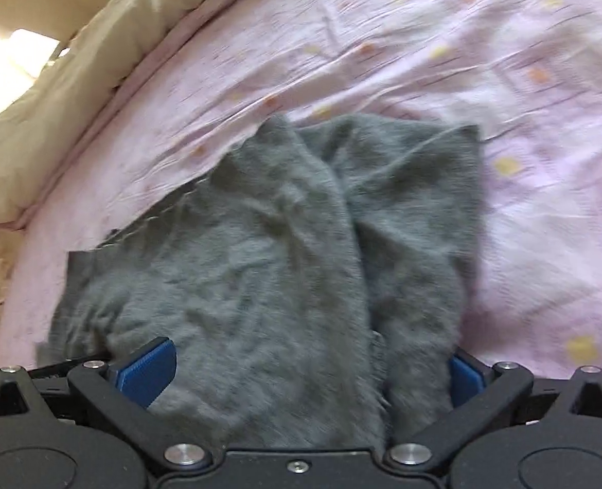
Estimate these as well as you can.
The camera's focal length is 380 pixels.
Which one is deeper in the image, the point at (166, 348) or the point at (512, 409)?

The point at (166, 348).

Now determine: the point at (121, 189) or the point at (537, 361), which is farther from the camera?

The point at (121, 189).

Less than 300 mm from the camera: is that where the point at (181, 29) is? Reply YES or NO.

NO.

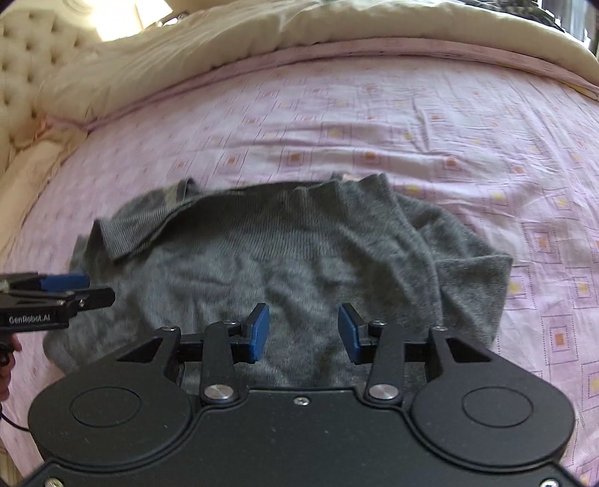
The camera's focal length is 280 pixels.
Which one is deeper in the image, the point at (365, 227) or the point at (147, 257)?

The point at (147, 257).

Now determine: the point at (321, 302) or the point at (315, 73), which is farther from the camera?

The point at (315, 73).

Less than 200 mm from the camera: is that where the point at (286, 12) is? Reply YES or NO.

NO.

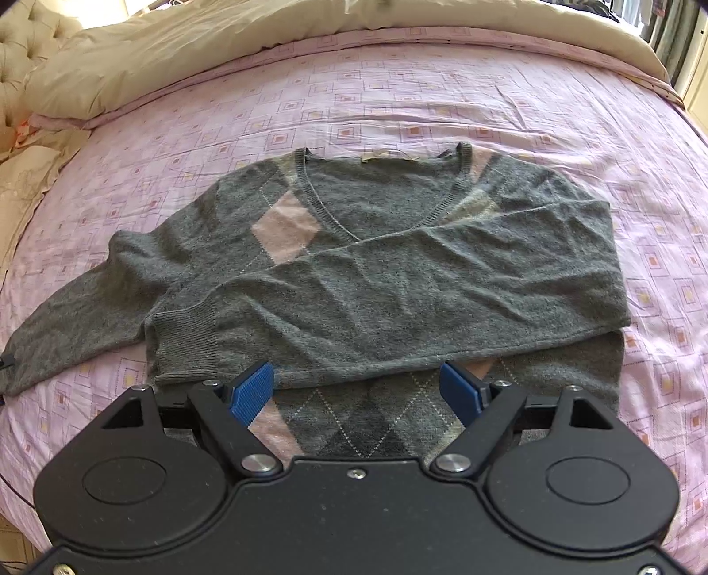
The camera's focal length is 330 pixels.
Which one is deeper in the image, the point at (561, 122) or the point at (578, 197)?

The point at (561, 122).

Now determine: the point at (327, 138) or the point at (275, 212), which is farther from the camera?

The point at (327, 138).

Less than 100 mm from the camera: is that where the point at (579, 126) is? Reply YES or NO.

NO.

